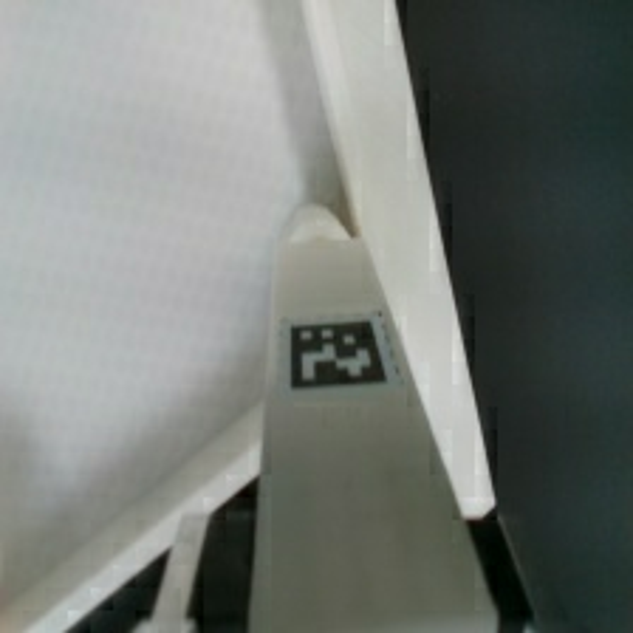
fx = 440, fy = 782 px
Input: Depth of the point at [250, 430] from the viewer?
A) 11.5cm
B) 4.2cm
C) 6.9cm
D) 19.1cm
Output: D) 19.1cm
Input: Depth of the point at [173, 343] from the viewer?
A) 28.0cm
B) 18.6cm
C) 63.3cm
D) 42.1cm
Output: B) 18.6cm
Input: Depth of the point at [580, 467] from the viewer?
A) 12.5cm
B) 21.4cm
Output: B) 21.4cm
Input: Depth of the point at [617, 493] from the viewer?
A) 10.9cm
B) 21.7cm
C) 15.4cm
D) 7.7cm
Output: B) 21.7cm
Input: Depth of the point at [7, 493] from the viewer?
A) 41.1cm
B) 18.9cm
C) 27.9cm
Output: B) 18.9cm
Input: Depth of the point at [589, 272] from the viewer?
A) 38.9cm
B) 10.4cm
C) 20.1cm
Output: C) 20.1cm
